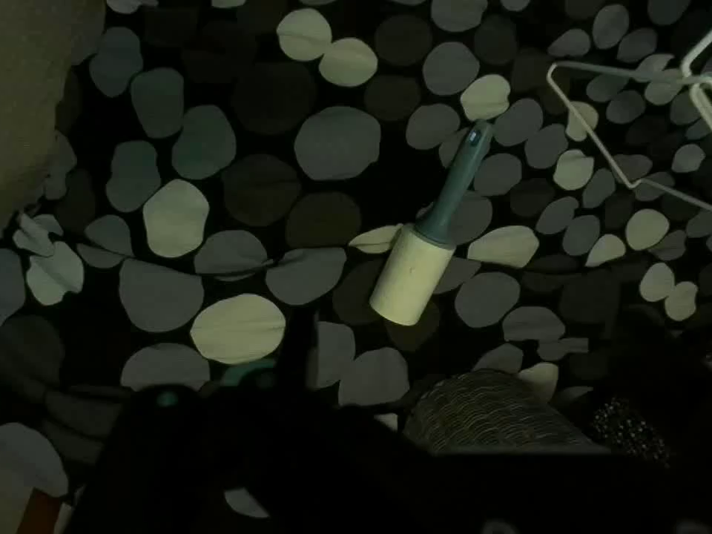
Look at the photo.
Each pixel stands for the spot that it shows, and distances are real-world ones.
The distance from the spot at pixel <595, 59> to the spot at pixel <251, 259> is 42.0 centimeters.
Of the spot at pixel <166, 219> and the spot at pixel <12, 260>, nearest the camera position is the spot at pixel <166, 219>.
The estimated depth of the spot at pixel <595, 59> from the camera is 57.4 centimeters.
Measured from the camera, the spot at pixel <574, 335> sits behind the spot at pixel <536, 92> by 15.1 centimeters.
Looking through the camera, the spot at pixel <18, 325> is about 65.9 centimeters away.
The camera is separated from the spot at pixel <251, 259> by 58.4 centimeters.
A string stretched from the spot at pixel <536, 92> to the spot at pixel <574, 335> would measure 33.0 centimeters.
